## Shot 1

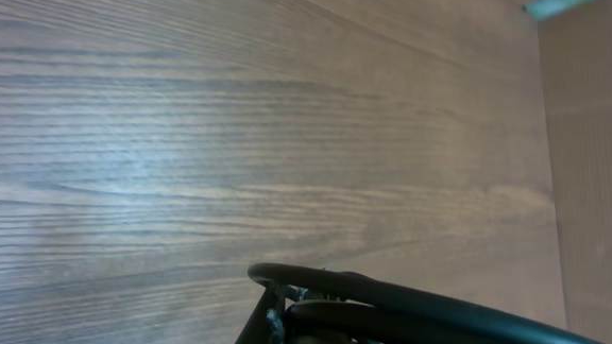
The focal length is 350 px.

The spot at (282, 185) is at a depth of 35.9 cm.
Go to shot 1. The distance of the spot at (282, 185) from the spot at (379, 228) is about 14.8 cm.
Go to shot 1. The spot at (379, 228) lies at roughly 43.1 cm from the camera.
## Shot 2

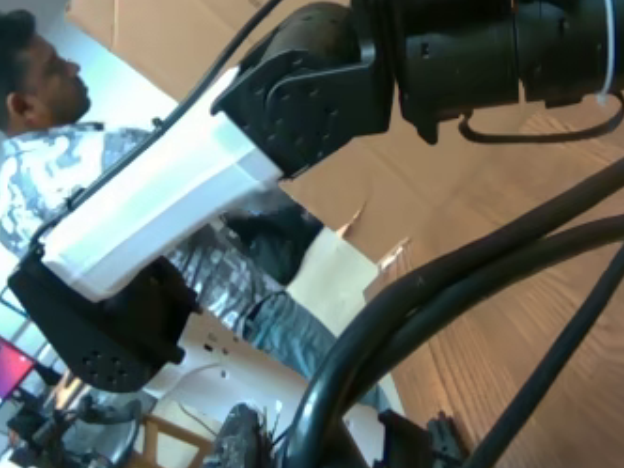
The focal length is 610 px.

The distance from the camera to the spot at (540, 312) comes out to 74.4 cm.
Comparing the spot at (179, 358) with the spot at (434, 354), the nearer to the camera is the spot at (179, 358).
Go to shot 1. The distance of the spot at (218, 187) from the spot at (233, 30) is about 16.0 cm.
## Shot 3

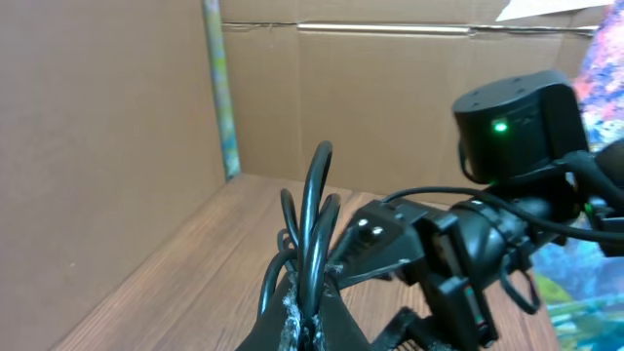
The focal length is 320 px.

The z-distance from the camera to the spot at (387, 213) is 20.9 cm.
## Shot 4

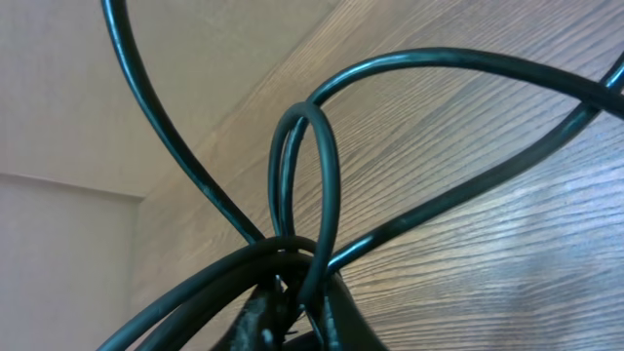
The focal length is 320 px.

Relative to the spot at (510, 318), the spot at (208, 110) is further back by 42.4 cm.
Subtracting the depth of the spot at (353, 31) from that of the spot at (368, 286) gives -10.3 cm.
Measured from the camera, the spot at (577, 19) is 26.4 cm away.
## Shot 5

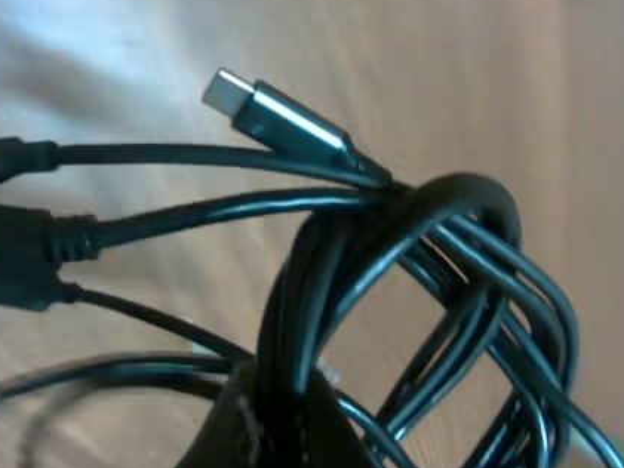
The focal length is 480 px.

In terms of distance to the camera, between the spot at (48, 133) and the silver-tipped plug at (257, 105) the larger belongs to the spot at (48, 133).
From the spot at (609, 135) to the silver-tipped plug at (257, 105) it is 53.0 cm.
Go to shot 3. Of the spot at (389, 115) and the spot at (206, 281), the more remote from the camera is the spot at (389, 115).
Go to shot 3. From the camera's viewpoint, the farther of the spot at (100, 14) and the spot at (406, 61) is the spot at (406, 61).
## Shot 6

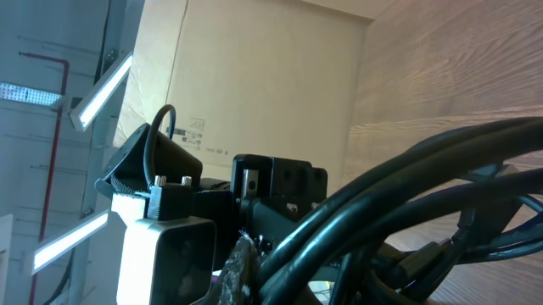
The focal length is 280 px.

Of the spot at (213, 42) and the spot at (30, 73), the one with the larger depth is the spot at (30, 73).
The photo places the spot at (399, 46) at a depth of 76.0 cm.
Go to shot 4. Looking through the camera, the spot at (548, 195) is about 25.3 cm away.
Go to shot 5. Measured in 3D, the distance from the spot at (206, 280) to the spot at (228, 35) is 15.1 cm.
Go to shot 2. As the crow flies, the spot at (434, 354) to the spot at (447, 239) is 24.3 cm.
